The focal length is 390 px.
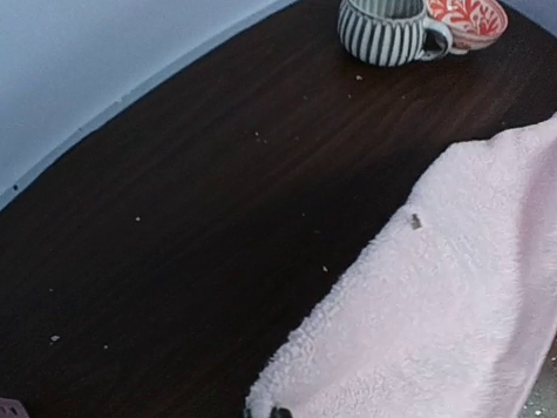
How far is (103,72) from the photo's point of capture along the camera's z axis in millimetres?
409

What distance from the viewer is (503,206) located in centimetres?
28.0

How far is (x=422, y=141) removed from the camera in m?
0.382

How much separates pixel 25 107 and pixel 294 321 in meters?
0.356

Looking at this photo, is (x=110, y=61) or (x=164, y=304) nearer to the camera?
(x=164, y=304)

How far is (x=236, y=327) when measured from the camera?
0.309 m

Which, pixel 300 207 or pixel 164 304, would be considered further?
pixel 300 207

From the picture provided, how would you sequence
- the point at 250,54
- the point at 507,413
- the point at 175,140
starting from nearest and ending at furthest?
the point at 507,413
the point at 175,140
the point at 250,54

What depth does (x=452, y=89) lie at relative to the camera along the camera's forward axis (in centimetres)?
41.5

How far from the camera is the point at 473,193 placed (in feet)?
0.900

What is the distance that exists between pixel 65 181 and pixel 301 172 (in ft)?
0.834

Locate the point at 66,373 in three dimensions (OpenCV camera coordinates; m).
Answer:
(-0.187, 0.145, 0.293)

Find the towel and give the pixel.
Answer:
(457, 317)

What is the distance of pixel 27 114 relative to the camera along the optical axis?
366 mm

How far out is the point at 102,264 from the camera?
33.9cm

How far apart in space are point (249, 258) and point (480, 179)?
0.662 ft

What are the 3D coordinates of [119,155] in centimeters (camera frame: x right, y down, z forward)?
(-17.0, -5.8, 39.5)

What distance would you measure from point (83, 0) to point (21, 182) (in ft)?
0.714
